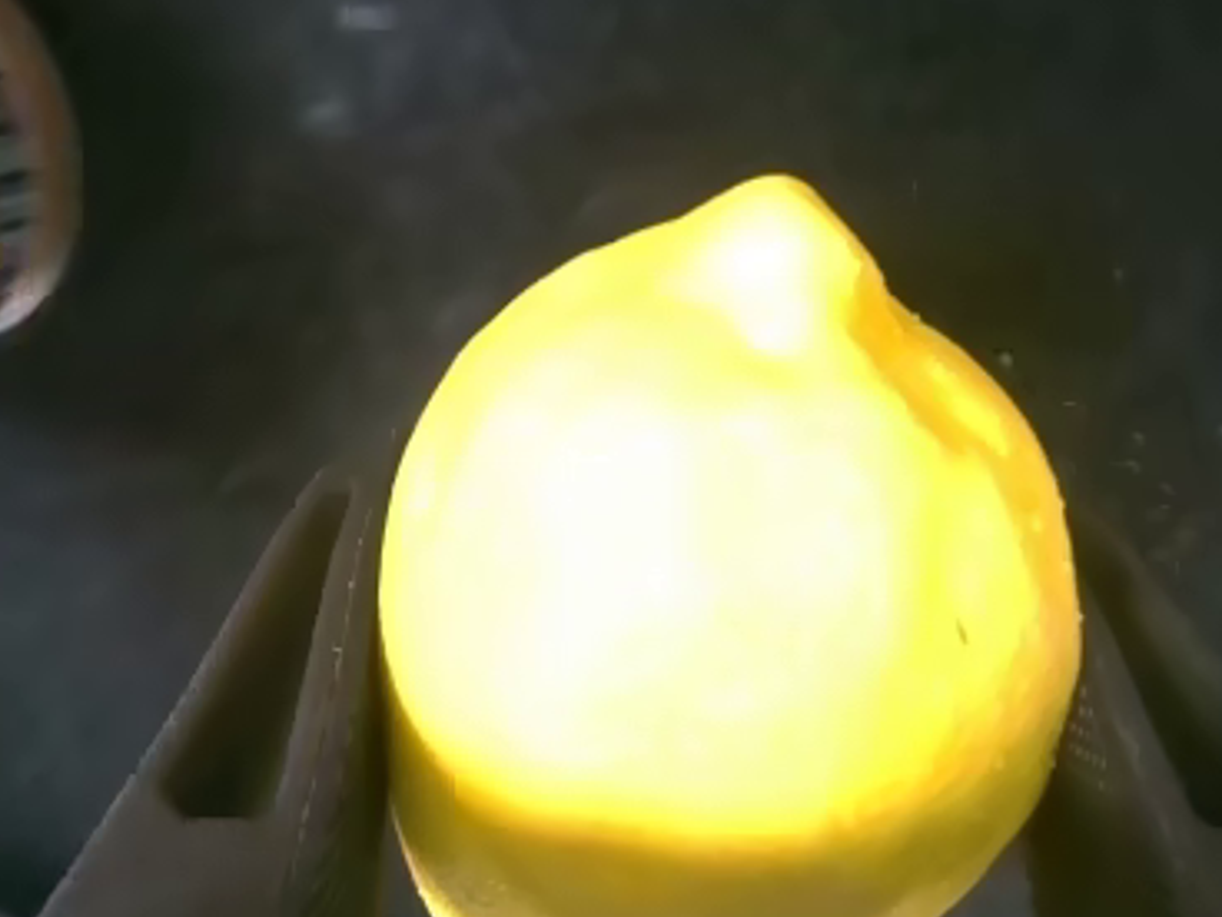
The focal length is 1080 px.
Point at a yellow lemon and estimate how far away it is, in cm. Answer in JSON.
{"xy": [728, 606], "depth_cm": 8.3}
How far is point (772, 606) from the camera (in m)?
0.083
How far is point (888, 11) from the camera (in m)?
0.126
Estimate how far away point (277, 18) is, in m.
0.136
